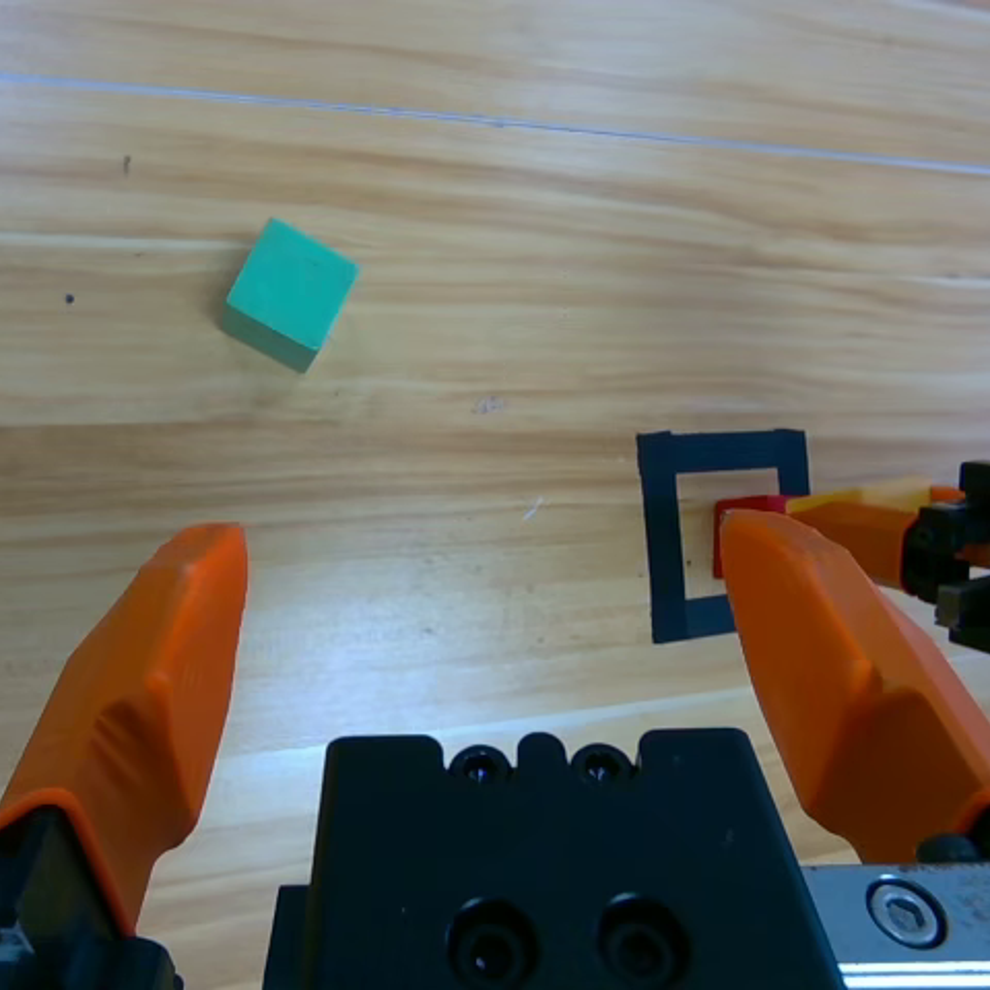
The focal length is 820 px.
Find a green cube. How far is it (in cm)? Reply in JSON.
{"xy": [289, 293], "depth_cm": 31.4}
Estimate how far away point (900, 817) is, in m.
0.093
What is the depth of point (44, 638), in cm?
31.7
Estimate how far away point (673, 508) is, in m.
0.404
